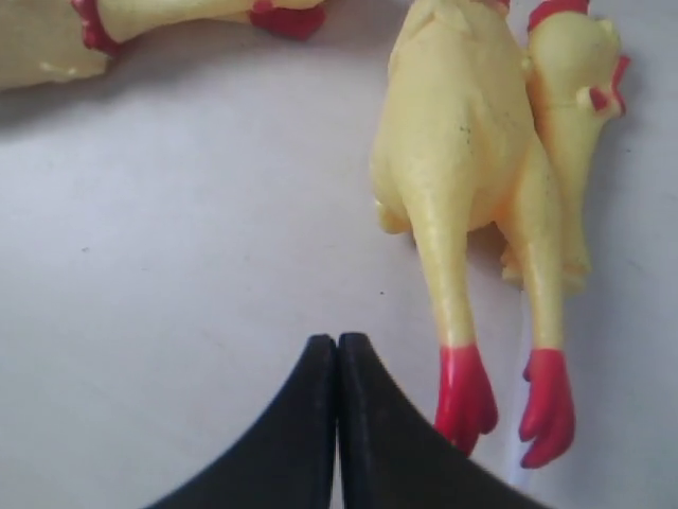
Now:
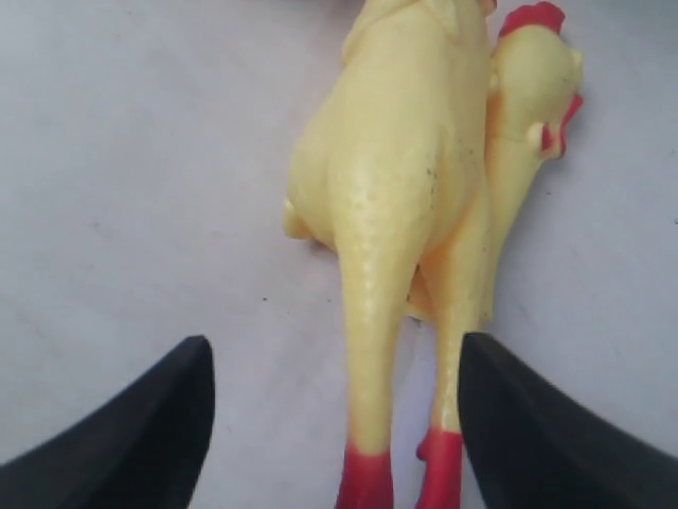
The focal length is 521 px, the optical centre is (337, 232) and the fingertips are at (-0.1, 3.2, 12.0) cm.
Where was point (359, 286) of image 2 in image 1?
[422, 222]
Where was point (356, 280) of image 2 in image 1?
[419, 219]
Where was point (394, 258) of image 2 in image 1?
[446, 195]
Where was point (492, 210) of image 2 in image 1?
[555, 167]
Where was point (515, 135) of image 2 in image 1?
[563, 102]
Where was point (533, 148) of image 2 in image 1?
[585, 109]
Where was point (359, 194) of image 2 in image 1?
[409, 158]
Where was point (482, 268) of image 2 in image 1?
[550, 210]
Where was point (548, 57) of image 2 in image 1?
[575, 32]
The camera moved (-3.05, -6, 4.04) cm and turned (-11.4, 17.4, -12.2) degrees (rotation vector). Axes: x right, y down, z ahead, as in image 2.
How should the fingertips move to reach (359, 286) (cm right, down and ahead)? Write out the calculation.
In image 1: (422, 222)
Lens distortion: small
With the camera's turn undone = (422, 222) rotated by (11.4, -17.4, 12.2) degrees = (275, 118)
Shift in y = 118 - 286 = -168 px
Pixels from centre = 118 - 232 = -114 px
Depth = (focal length · move down - pixels from centre · move ahead) / shift = (521 · (-6) - (-114) · 4.04) / (-168) = (-3126 - (-460.56)) / (-168) = -2665.44 / (-168) = 15.9 cm
Right of the camera = (x - centre x) · depth / focal length = (359 - 337) · 15.9 / 521 = 0.7 cm
Down from the camera = (y - centre y) · depth / focal length = (286 - 232) · 15.9 / 521 = 1.6 cm
Offset = (right, down, depth) - fingertips = (0.7, 1.6, 15.9) - (-0.1, 3.2, 12.0) = (0.8, -1.6, 3.9) cm
Would the fingertips close on that exact spot? no
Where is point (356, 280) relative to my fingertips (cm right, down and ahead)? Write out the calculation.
In image 1: (419, 219)
Lens distortion: small
With the camera's turn undone = (419, 219) rotated by (11.4, -17.4, 12.2) degrees = (273, 115)
Shift in y = 115 - 280 = -165 px
Pixels from centre = 115 - 232 = -117 px
Depth = (focal length · move down - pixels from centre · move ahead) / shift = (521 · (-6) - (-117) · 4.04) / (-165) = (-3126 - (-472.68)) / (-165) = -2653.32 / (-165) = 16.1 cm
Right of the camera = (x - centre x) · depth / focal length = (356 - 337) · 16.1 / 521 = 0.6 cm
Down from the camera = (y - centre y) · depth / focal length = (280 - 232) · 16.1 / 521 = 1.5 cm
Offset = (right, down, depth) - fingertips = (0.6, 1.5, 16.1) - (-0.1, 3.2, 12.0) = (0.7, -1.7, 4.1) cm
Would the fingertips close on that exact spot? no
